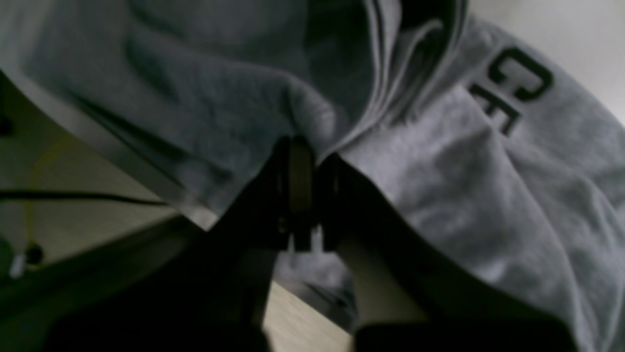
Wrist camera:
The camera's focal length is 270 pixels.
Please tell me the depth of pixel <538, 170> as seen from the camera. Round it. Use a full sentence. The z-distance from the camera to pixel <538, 170> is 15 cm.
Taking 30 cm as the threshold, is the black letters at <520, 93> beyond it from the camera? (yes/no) No
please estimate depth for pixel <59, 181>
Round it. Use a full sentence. From the lens, pixel <59, 181> is about 105 cm away.
